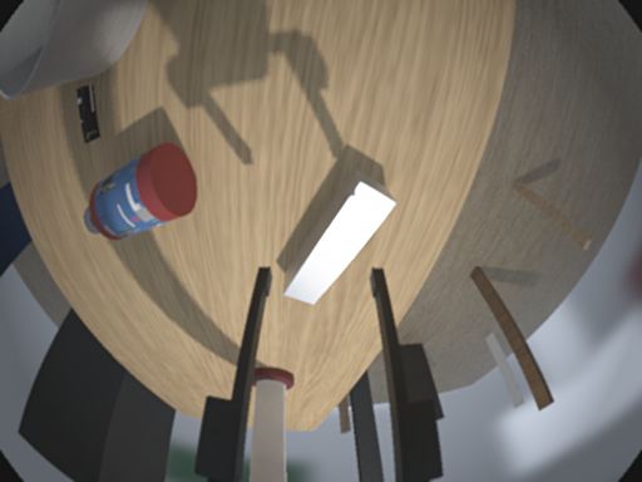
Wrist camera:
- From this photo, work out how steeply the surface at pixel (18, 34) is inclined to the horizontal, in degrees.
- 89°
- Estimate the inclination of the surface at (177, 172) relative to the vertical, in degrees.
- 0°
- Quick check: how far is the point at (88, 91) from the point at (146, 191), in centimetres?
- 13.4 cm
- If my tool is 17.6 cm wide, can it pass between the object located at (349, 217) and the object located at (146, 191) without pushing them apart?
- no
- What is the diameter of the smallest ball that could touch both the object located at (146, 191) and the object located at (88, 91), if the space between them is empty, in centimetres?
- 3.9 cm
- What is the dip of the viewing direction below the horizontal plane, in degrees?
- 54°
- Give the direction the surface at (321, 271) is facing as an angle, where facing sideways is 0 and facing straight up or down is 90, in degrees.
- 90°
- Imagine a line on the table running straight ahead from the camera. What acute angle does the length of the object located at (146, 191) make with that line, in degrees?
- 81°
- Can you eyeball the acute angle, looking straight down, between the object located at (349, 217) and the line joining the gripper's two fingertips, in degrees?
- 61°
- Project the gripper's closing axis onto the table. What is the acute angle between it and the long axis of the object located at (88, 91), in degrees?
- 88°
